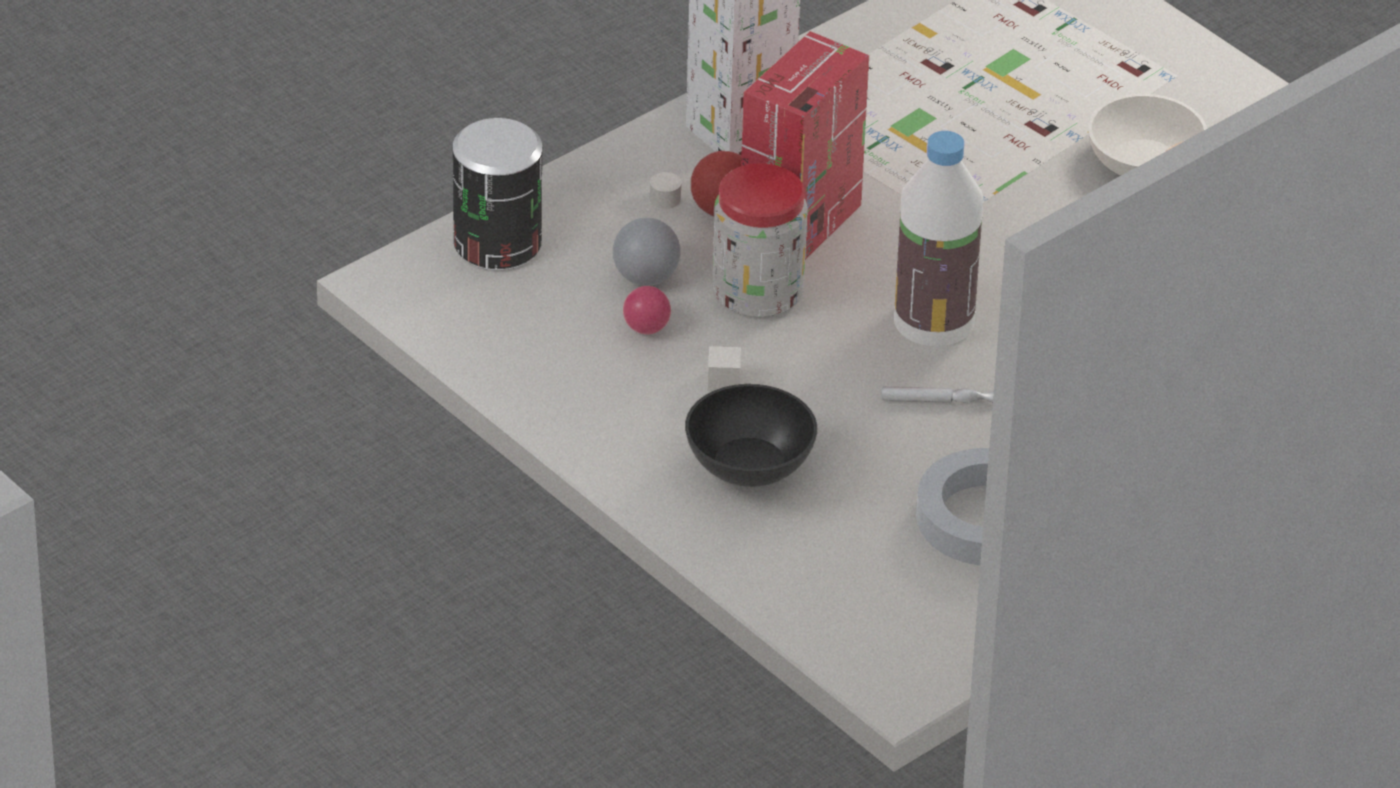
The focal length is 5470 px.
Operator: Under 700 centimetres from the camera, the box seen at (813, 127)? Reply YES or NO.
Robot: YES.
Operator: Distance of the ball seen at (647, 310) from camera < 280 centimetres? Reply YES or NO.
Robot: NO.
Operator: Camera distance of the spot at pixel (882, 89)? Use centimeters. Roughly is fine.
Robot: 477
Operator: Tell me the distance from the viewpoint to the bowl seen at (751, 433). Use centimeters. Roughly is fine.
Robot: 441
